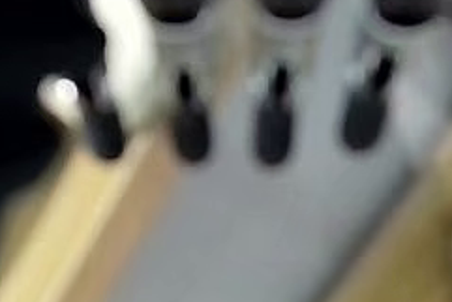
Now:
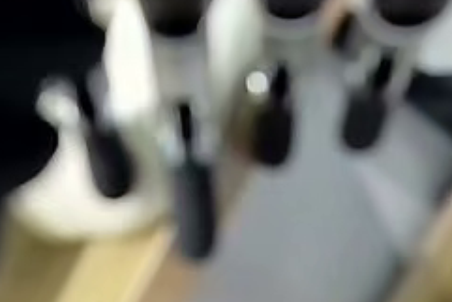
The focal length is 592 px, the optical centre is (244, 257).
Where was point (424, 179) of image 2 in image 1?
[445, 85]
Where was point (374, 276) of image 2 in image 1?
[382, 184]
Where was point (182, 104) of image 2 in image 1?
moved
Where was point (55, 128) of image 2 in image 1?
on the gripper
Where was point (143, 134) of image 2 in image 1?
out of view
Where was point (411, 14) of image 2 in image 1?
on the gripper
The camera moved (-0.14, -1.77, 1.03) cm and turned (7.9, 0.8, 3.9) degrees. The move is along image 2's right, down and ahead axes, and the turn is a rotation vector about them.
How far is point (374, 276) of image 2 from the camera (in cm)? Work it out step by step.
Same point in image 1: (382, 184)
Lens distortion: small
With the camera's turn undone = (382, 184) rotated by (-7.9, -0.8, -3.9) degrees = (370, 257)
Shift in y = 257 - 276 = -19 px
Pixels from centre = 257 - 257 = 0 px
Depth = (focal length * move down - pixels from centre * move ahead) / shift = (592 * (-1.77) - 0 * 1.03) / (-19) = (-1047.84 - 0) / (-19) = -1047.84 / (-19) = 55.1 cm
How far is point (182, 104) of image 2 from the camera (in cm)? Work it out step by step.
Same point in image 1: it moved, so can't triangulate
Estimated depth ~ 13.6 cm
